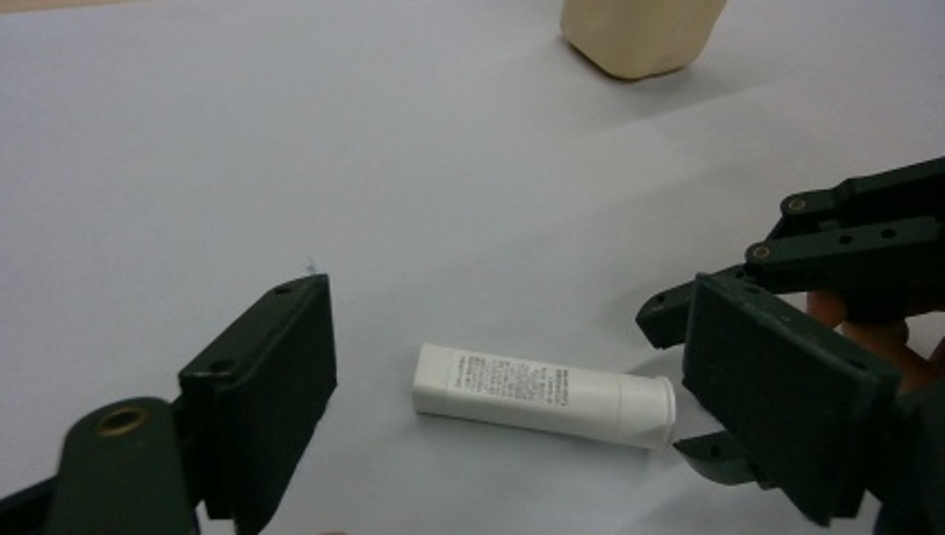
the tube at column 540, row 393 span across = 2.3 centimetres
